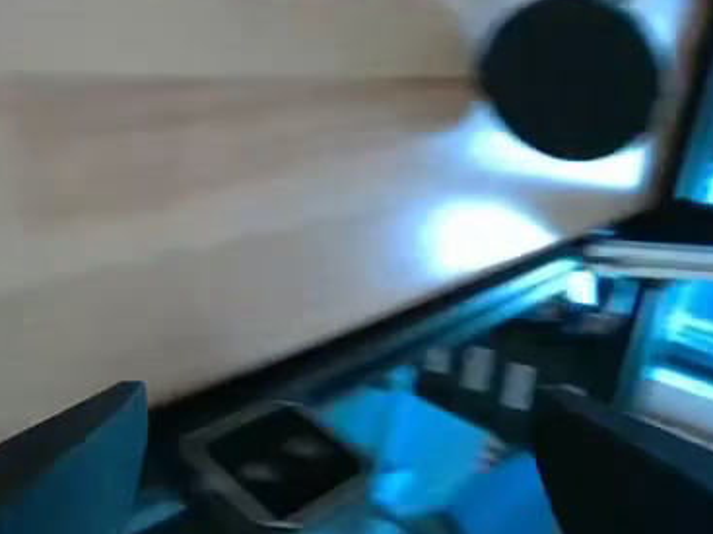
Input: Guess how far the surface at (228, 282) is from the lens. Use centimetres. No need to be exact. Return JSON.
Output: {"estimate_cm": 19}
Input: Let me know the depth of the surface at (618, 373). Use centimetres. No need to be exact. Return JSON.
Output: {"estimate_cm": 56}
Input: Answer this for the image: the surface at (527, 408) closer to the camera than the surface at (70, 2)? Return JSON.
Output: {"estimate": false}
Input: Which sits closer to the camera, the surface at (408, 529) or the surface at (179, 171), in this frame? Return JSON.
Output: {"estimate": "surface at (179, 171)"}
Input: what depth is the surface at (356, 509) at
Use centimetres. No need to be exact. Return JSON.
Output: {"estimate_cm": 18}
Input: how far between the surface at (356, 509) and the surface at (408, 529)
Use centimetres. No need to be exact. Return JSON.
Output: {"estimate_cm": 138}
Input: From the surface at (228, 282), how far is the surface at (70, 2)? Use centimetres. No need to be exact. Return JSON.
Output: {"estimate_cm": 9}
